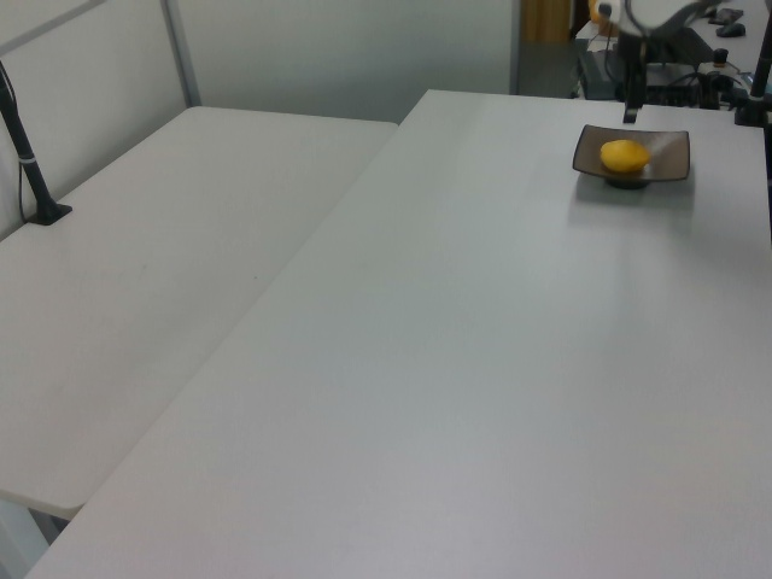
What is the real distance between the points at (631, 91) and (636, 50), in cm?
6.8
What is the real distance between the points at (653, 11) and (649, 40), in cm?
17.5
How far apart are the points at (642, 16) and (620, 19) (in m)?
0.157
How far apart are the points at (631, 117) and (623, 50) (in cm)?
12.3
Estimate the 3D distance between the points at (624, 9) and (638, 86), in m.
0.131
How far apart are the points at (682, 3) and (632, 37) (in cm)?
20.7
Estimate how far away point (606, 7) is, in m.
1.267
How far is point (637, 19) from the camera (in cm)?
110.6
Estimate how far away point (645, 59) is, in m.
1.266
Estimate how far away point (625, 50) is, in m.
1.270
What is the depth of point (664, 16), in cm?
107.2
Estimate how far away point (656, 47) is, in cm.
125.6
